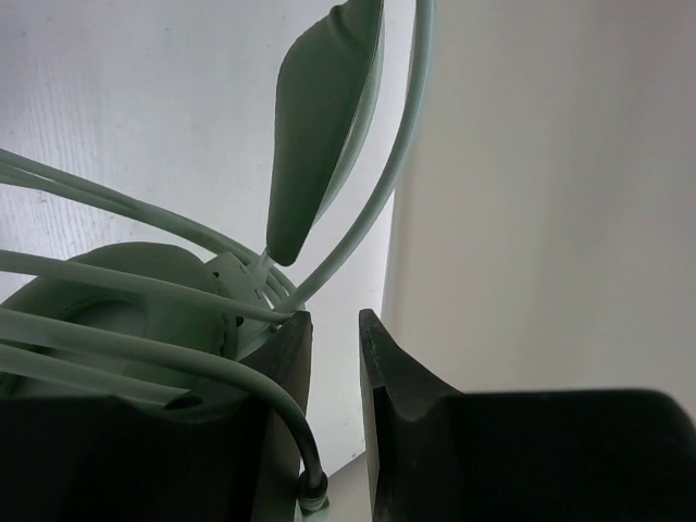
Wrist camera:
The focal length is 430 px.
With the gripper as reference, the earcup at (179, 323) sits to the left.
